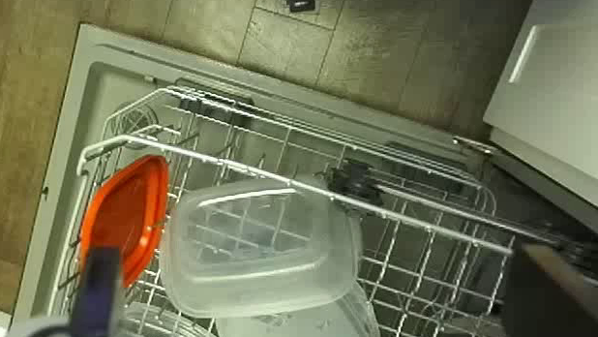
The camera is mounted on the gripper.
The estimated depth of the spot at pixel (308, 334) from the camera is 30 inches.
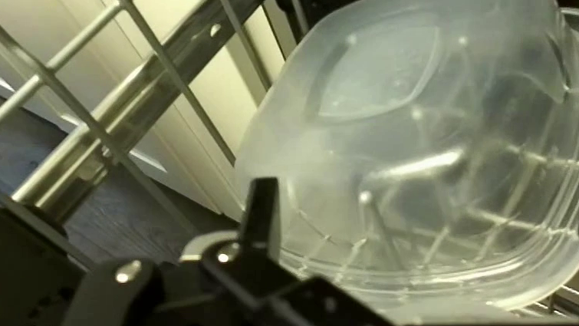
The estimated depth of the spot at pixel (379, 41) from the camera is 10 inches.
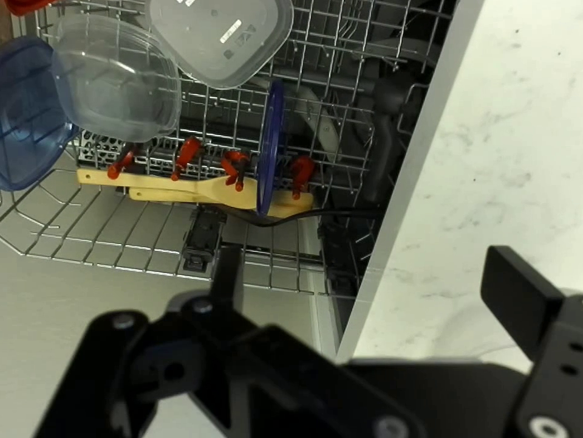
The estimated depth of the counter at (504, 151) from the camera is 12 inches.
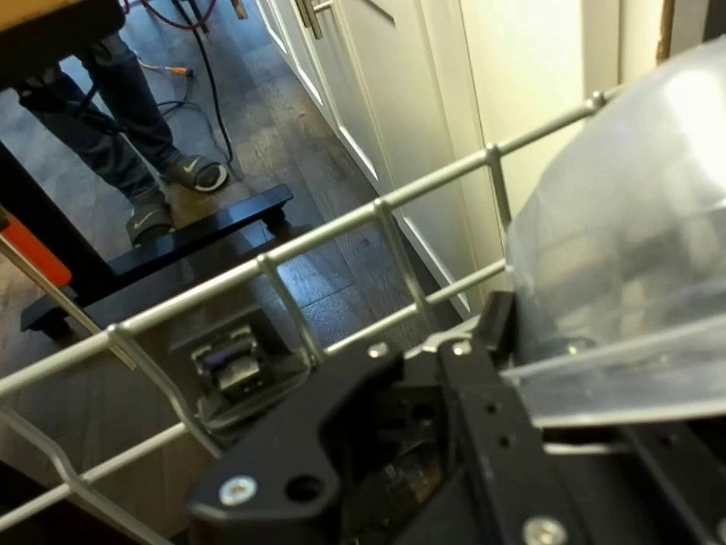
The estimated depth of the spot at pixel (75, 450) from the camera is 44 inches.
